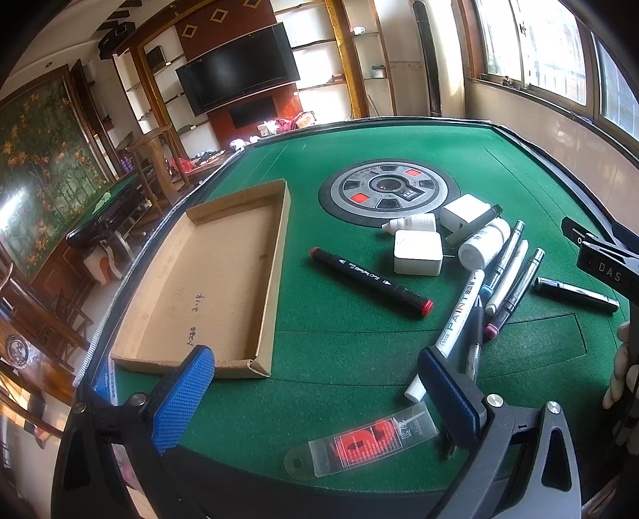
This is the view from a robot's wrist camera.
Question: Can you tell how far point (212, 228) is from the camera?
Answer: The depth is 393 millimetres.

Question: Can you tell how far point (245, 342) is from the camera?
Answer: The depth is 226 millimetres.

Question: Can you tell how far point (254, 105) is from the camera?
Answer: The depth is 2045 millimetres.

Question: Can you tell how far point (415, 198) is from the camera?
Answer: The depth is 331 millimetres.

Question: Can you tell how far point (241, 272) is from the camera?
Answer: The depth is 297 millimetres.

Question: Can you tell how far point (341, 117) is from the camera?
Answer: The depth is 2103 millimetres.

